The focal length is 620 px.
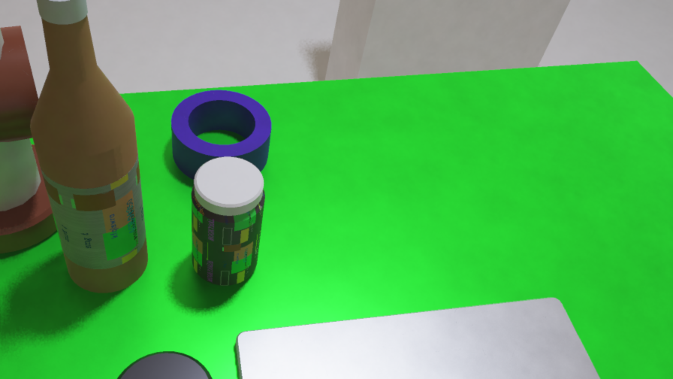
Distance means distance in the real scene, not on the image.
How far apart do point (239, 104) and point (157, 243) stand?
0.643 feet

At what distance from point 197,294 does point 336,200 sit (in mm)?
199

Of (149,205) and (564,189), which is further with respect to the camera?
(564,189)

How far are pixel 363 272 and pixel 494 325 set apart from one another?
5.67 inches

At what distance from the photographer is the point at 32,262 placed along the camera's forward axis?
1.977 feet

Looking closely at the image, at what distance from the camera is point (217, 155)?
67.3 centimetres

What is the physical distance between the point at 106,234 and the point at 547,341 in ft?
1.433

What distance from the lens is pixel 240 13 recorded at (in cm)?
222.2

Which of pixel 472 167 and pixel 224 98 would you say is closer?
pixel 224 98

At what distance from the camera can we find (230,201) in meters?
0.532

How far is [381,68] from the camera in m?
1.646

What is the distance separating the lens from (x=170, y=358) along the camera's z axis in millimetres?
523

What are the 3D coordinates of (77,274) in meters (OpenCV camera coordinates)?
(-0.242, 0.080, 0.578)

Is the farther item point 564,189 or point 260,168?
point 564,189

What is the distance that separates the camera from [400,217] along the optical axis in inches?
28.37

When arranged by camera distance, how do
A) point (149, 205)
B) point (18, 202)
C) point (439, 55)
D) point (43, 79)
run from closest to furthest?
point (18, 202) → point (149, 205) → point (439, 55) → point (43, 79)

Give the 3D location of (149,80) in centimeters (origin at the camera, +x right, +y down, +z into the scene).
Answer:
(-57.5, -33.6, 189.8)

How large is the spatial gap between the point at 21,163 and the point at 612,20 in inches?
103.73

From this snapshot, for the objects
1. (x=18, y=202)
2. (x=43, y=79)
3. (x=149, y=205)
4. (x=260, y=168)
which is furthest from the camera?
(x=43, y=79)

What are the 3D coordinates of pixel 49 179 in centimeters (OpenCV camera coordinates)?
(-22.5, -0.8, 48.6)

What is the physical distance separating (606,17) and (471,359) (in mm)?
2471

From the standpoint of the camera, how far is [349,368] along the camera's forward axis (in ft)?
1.867

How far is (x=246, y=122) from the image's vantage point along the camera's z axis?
746 millimetres
